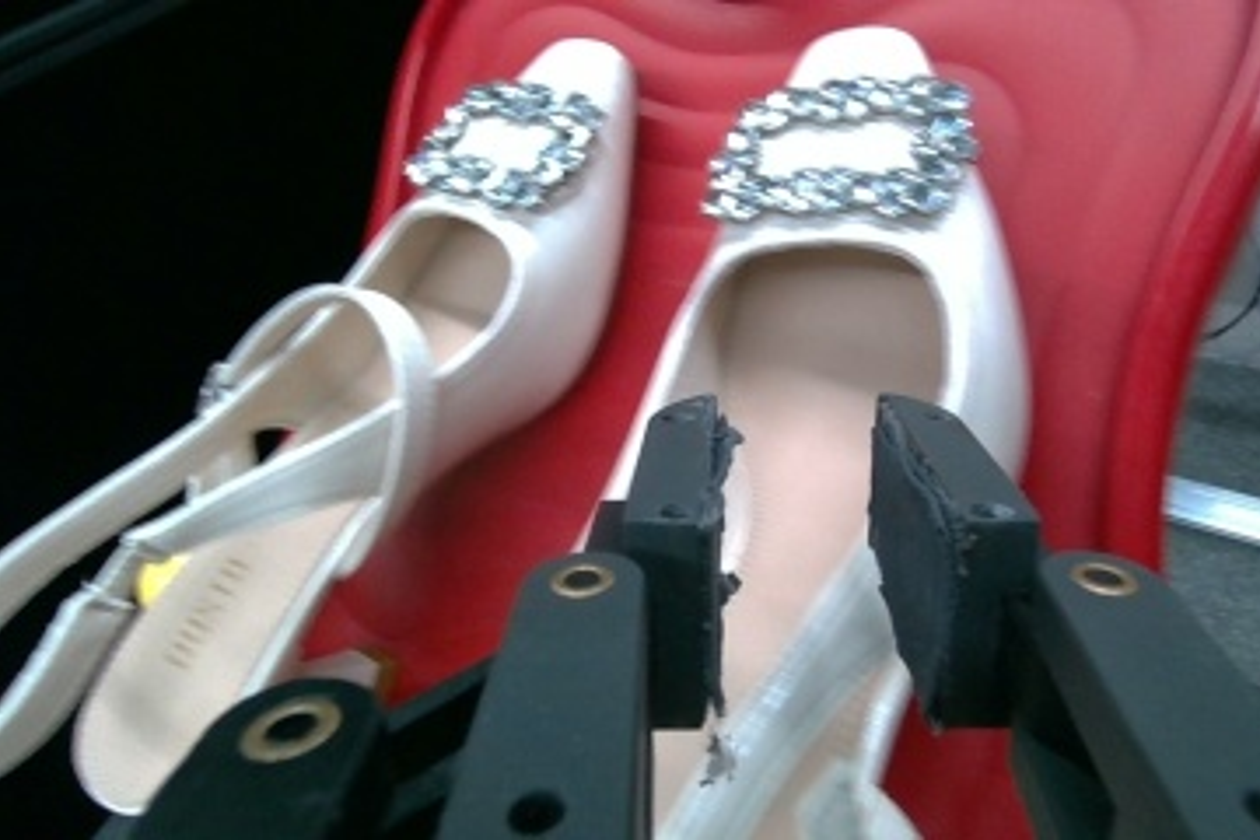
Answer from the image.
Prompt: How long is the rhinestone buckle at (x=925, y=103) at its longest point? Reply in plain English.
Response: My estimate is 0.058 m.

